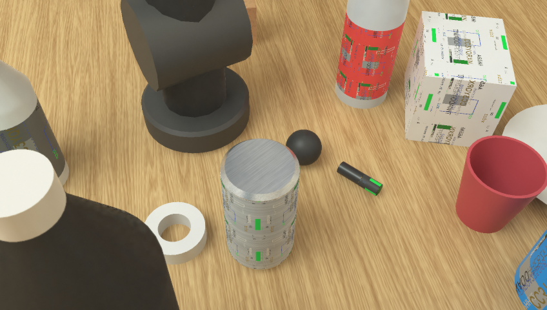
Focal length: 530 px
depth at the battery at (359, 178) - 0.566 meters.
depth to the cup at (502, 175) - 0.545 meters.
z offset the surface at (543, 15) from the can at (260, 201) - 0.360 meters.
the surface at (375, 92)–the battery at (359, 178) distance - 0.123 meters.
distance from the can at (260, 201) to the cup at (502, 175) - 0.276 meters.
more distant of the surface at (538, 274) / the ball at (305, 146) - The ball at (305, 146).
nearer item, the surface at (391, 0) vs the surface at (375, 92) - The surface at (391, 0).
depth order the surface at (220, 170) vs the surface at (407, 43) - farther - The surface at (407, 43).
